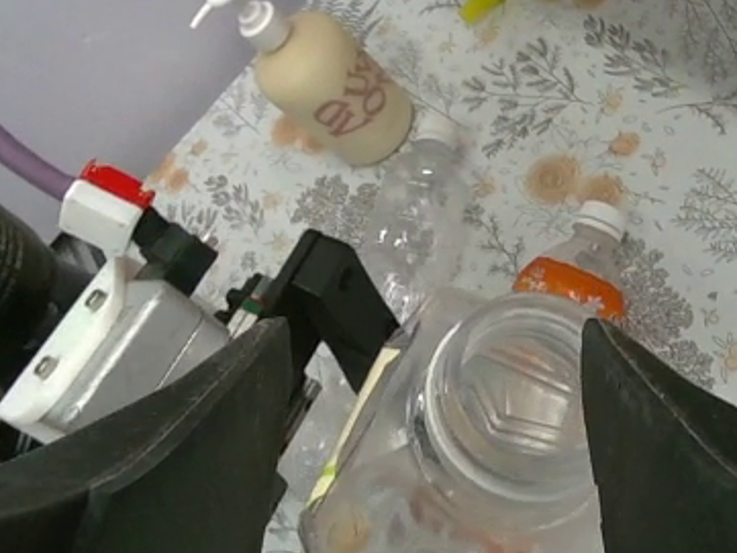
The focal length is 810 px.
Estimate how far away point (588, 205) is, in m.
0.493
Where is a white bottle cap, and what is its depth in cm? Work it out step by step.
Pixel: (266, 29)
Edges: (245, 8), (282, 44)
Apparent span = √((282 − 245)² + (44 − 8)²) = 52 px
Physical span ≈ 3.4 cm
Distance = focal length × physical span ÷ apparent span = 810 × 3.4 ÷ 52 = 53.0 cm
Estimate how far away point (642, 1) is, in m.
0.591
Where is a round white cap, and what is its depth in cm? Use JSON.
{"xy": [601, 215], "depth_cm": 48.5}
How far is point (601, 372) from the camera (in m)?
0.125
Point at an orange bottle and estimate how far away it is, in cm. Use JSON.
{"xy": [578, 270], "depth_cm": 46.7}
